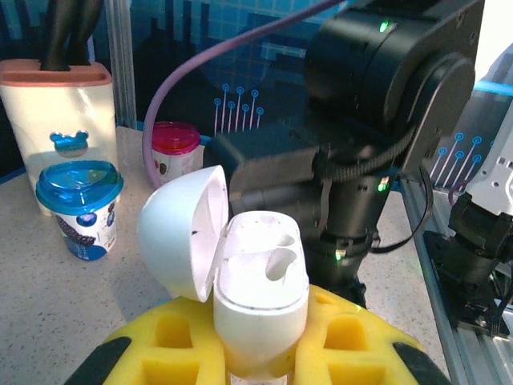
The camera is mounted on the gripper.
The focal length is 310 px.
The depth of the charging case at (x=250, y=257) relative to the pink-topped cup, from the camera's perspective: closer.
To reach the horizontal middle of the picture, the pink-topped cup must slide right.
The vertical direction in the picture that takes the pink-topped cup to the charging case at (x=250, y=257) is down.
